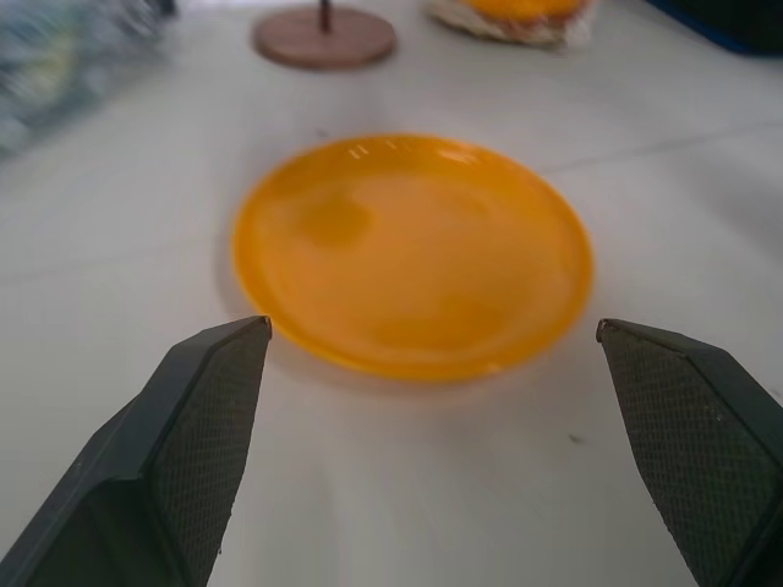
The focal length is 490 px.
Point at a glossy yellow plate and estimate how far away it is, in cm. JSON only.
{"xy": [389, 286], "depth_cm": 26.6}
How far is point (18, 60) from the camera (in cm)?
35.6
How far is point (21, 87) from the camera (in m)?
0.352
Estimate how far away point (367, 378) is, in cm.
22.9
